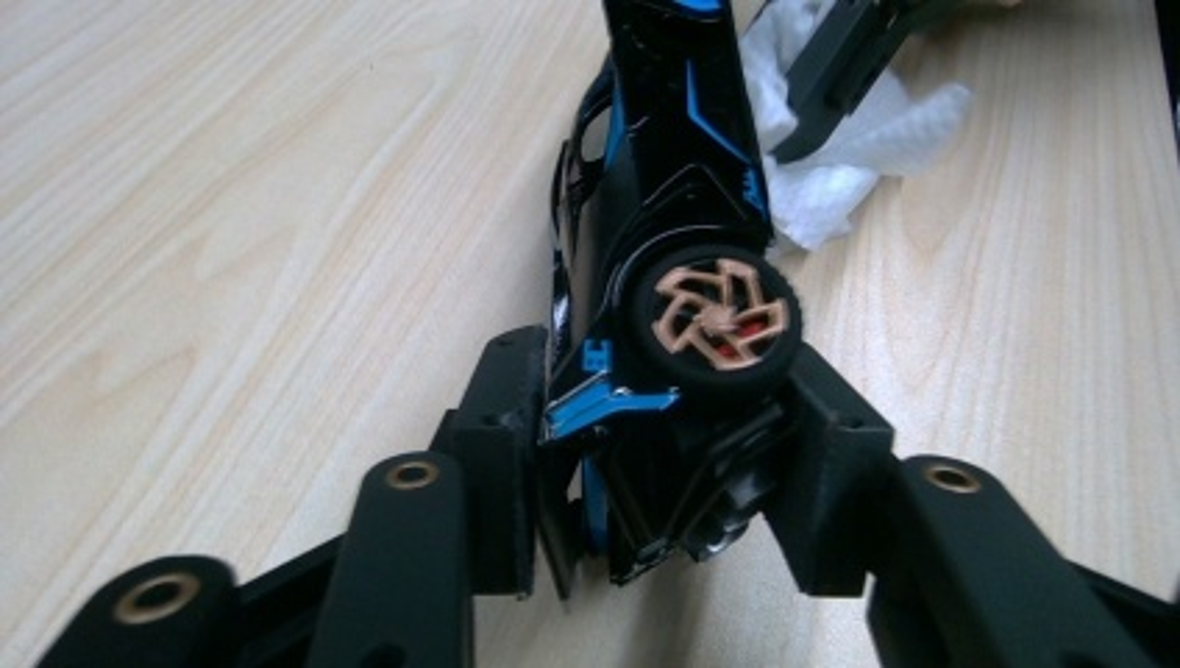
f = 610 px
I'd like to know the width of the wheel. Roughly is fine. Don't use digits. two centimetres
The white wipe or the black toy car: which one is nearer the camera? the black toy car
Estimate the distance between the camera and the wheel. Roughly is fine. Don't use digits. seven centimetres
distance from the white wipe @ [886, 140] to the black toy car @ [677, 324]? Roughly is fine. Don't use digits. eleven centimetres
